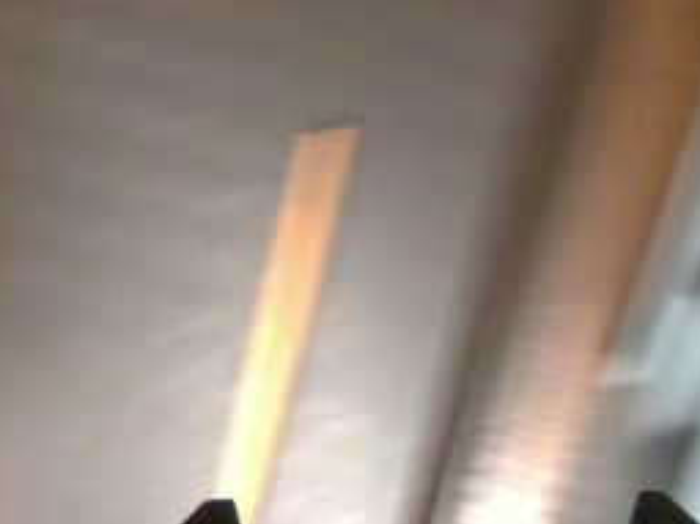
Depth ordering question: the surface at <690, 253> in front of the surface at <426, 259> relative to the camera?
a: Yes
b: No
a
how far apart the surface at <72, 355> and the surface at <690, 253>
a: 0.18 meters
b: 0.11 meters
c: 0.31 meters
a
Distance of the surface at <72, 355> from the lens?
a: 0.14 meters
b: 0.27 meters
b
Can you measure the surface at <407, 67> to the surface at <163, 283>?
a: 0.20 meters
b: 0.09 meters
b
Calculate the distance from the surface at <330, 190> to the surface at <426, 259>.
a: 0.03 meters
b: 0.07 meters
a
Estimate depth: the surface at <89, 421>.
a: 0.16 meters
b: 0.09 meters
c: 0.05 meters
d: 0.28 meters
d
